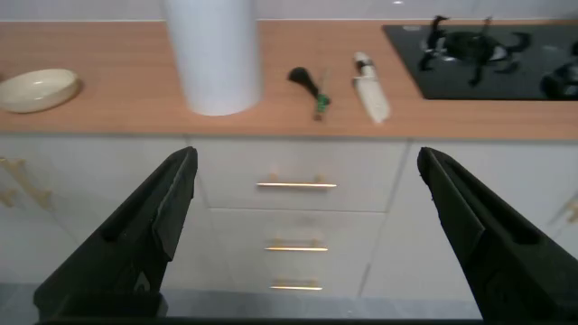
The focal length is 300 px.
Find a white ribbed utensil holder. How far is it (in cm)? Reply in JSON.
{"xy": [214, 54], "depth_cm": 42.5}
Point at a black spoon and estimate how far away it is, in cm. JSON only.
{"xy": [307, 81], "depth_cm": 54.4}
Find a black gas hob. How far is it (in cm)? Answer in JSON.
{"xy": [478, 59], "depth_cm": 62.8}
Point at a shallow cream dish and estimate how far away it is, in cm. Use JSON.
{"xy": [37, 88], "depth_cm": 57.2}
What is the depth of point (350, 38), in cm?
74.7
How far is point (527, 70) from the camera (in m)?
0.594
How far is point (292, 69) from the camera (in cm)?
62.0
